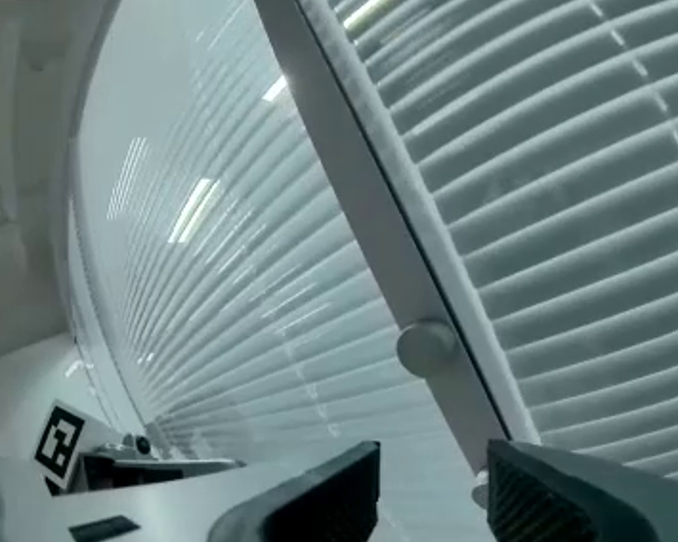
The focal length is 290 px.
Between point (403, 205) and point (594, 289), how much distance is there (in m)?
0.12

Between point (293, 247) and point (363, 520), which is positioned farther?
point (293, 247)

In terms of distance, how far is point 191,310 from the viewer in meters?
0.42

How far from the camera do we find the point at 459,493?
183 mm

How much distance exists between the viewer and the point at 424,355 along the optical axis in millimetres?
152

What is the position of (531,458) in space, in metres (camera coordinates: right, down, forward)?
(0.048, 0.051, 0.055)

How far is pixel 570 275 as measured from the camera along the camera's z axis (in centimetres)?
11.8

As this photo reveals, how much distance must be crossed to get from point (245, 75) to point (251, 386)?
0.34 meters

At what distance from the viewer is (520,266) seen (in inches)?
5.30

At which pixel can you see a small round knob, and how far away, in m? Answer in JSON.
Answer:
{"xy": [428, 350], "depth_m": 0.151}

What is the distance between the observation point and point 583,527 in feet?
0.09

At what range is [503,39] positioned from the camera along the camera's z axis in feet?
0.41

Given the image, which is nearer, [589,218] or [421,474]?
[589,218]

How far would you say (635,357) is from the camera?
9.5 centimetres

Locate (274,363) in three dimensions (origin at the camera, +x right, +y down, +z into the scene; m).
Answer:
(-0.072, 0.097, 0.309)

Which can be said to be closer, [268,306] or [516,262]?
[516,262]

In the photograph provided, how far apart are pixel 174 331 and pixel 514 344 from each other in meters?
0.51

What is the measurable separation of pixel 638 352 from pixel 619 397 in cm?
3.1
